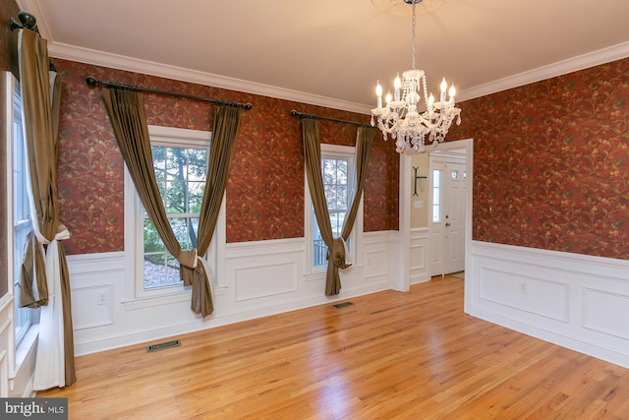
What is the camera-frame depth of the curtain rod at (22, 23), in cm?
204.3
